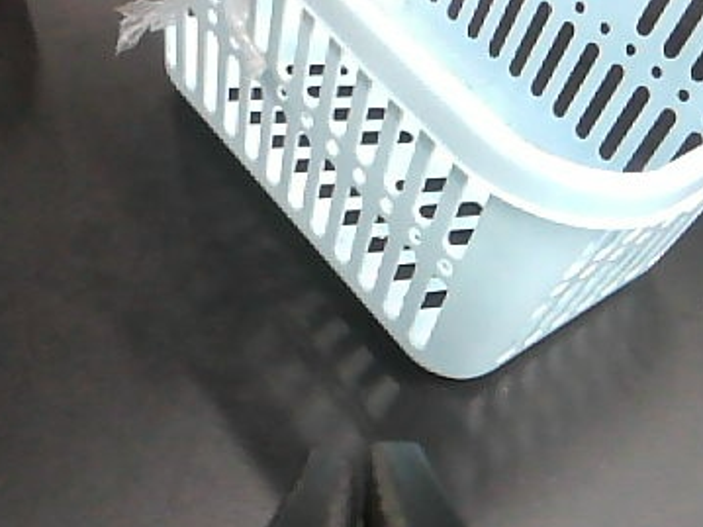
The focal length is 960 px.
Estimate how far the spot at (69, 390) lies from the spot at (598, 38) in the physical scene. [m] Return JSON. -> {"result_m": 0.278}
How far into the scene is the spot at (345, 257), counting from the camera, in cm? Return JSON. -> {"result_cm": 39.3}
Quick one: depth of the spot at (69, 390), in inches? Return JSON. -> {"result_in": 14.2}
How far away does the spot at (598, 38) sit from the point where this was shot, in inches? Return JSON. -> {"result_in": 17.5}
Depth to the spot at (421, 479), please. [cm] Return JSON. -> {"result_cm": 10.4}
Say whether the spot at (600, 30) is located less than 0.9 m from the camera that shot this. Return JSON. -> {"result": true}
